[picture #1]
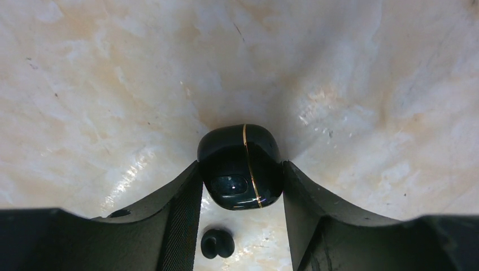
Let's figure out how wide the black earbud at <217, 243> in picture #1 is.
1.0 in
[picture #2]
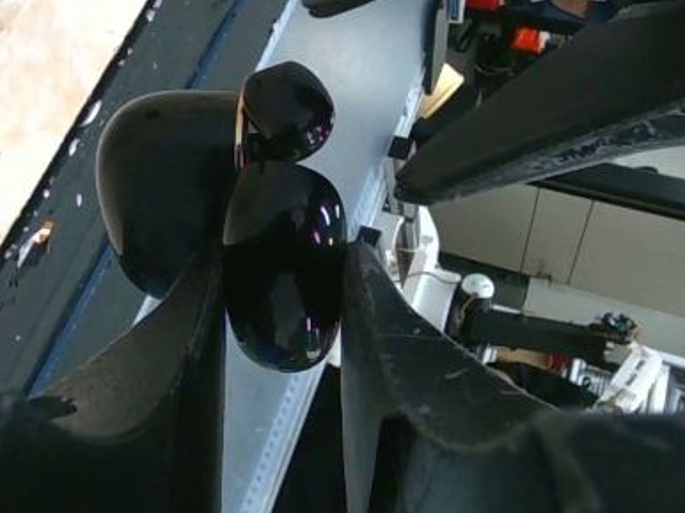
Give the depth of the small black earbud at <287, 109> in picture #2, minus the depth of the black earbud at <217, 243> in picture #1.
-1.7 in
